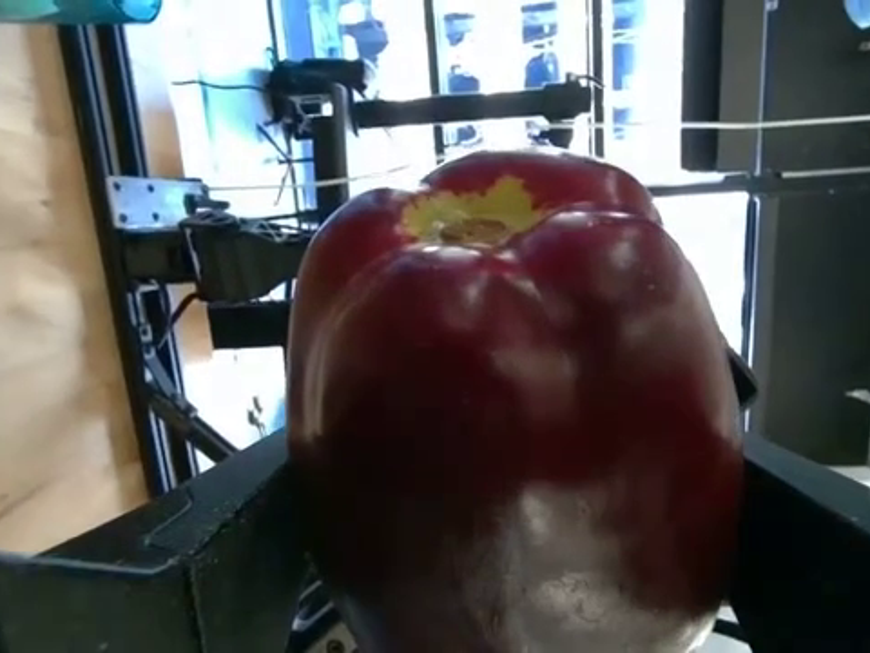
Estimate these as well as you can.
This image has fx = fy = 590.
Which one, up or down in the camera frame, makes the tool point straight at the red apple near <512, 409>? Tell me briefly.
Move the hand up.
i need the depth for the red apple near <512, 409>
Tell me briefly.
68 mm, roughly.
